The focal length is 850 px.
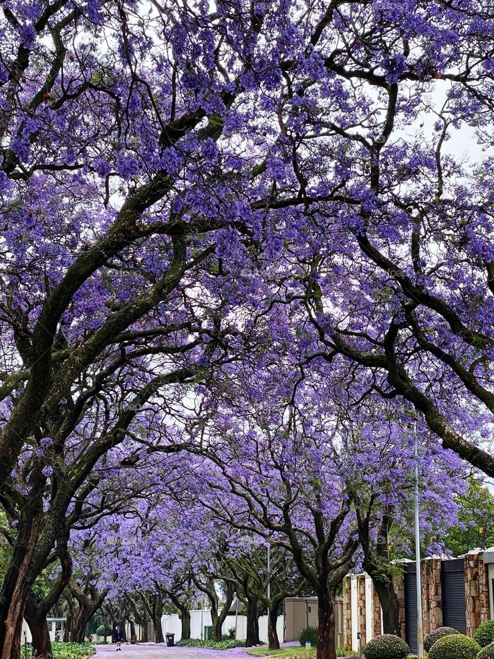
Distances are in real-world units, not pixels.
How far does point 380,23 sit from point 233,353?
627cm

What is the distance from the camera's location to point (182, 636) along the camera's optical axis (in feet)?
165

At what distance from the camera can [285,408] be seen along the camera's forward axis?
1459cm

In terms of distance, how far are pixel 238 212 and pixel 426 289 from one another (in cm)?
460

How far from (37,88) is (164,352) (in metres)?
4.34

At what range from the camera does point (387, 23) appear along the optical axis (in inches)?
345

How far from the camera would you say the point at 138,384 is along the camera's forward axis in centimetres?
1676

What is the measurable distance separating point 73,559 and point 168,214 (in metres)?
27.7

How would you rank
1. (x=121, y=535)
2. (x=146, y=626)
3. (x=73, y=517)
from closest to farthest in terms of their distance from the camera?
1. (x=73, y=517)
2. (x=121, y=535)
3. (x=146, y=626)

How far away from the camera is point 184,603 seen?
50.6 meters

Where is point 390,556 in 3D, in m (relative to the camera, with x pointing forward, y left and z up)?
(26.18, -4.44, -7.04)

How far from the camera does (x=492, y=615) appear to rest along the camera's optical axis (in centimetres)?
1864

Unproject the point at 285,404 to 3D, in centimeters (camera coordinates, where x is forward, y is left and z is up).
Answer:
(1426, -65, -126)

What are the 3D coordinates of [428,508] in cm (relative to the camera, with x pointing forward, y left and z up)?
(2183, -467, -461)

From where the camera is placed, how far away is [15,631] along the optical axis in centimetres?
1609

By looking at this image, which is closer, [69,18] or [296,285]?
[69,18]

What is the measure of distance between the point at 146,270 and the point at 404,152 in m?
3.43

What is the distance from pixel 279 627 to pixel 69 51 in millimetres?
43246

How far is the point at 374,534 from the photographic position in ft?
83.6

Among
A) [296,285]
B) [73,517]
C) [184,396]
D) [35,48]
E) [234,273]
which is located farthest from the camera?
[73,517]

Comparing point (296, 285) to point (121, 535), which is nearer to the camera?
point (296, 285)

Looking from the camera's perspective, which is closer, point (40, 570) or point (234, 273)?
point (234, 273)

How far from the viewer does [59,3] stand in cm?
751
